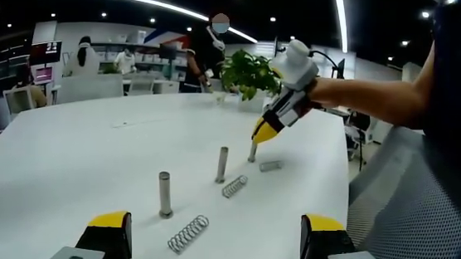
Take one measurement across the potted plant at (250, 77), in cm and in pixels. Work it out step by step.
Physical span ≈ 26.7 cm
Edge pixels: (230, 57), (266, 93)
Apparent span = √((266 − 230)² + (93 − 57)²) = 51 px
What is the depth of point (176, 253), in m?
0.138
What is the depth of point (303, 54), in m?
0.241
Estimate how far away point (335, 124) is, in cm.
95.7
